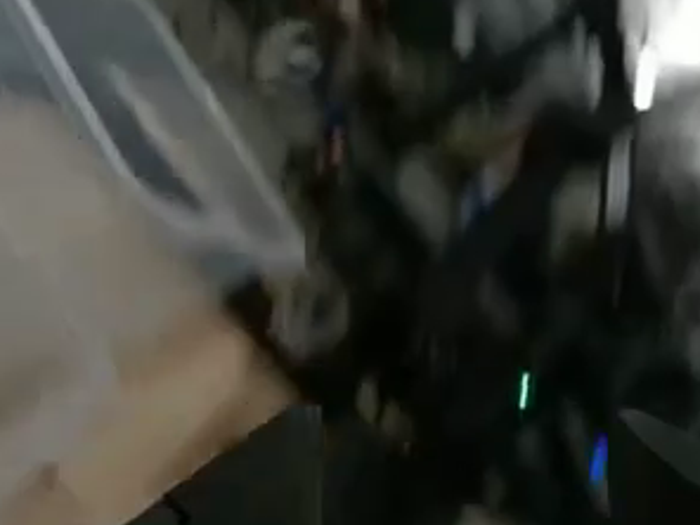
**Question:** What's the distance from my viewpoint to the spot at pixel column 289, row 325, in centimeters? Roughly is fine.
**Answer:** approx. 74 cm

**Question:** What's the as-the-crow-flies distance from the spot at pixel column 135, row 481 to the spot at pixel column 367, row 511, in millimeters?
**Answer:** approx. 176 mm

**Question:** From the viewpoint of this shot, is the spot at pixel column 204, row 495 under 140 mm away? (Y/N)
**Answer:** Y

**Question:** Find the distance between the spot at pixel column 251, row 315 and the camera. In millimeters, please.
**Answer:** approx. 754 mm

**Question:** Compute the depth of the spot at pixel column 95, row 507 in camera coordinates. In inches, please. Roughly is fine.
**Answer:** approx. 17 in

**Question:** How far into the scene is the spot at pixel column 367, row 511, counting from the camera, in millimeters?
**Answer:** approx. 567 mm

